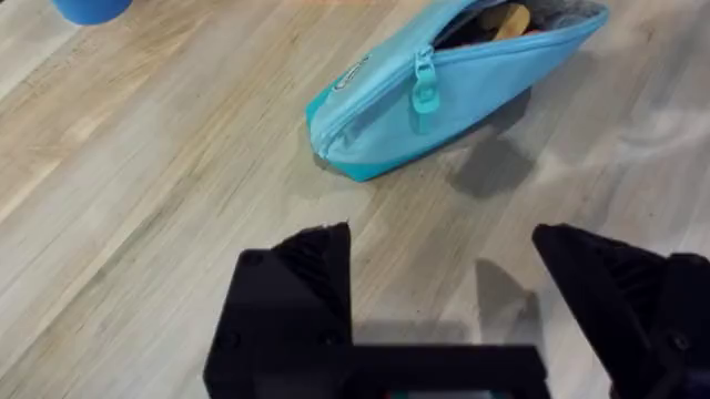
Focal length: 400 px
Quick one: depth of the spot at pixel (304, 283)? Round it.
approx. 16 cm
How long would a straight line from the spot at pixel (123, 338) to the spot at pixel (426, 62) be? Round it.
approx. 28 cm
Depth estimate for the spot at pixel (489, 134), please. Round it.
approx. 34 cm
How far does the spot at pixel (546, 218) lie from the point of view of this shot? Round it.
approx. 31 cm
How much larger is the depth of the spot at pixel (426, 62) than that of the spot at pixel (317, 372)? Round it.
approx. 13 cm
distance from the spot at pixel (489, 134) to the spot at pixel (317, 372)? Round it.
approx. 27 cm
